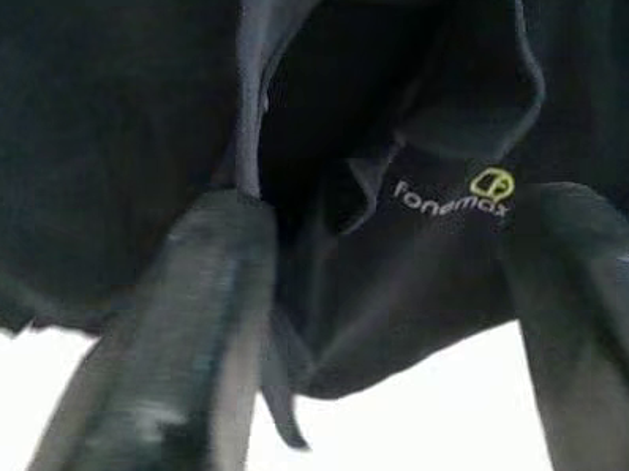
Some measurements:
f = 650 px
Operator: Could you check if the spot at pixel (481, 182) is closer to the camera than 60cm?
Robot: yes
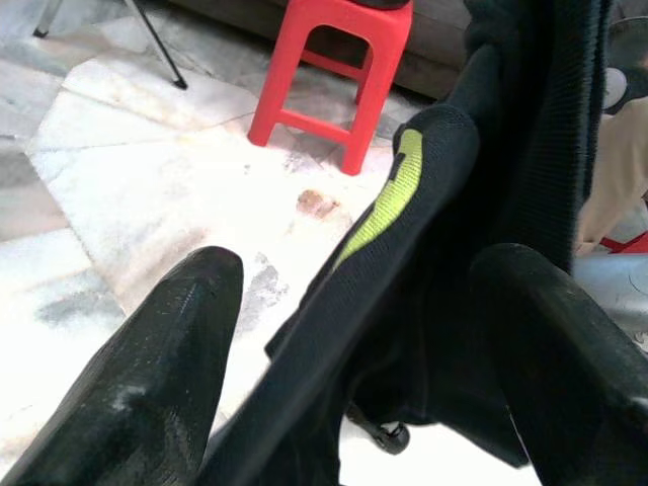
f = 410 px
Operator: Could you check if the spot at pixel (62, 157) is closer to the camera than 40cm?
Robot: no
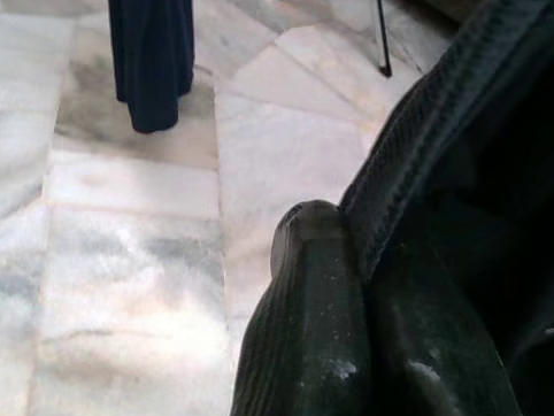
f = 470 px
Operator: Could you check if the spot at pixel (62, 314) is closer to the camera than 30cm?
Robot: no
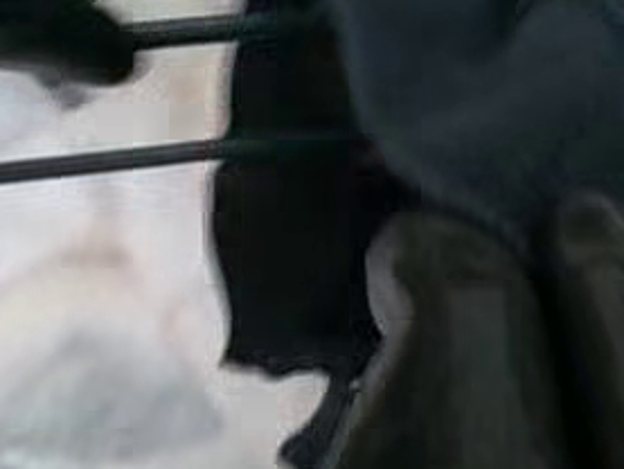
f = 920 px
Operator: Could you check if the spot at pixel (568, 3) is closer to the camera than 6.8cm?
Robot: no
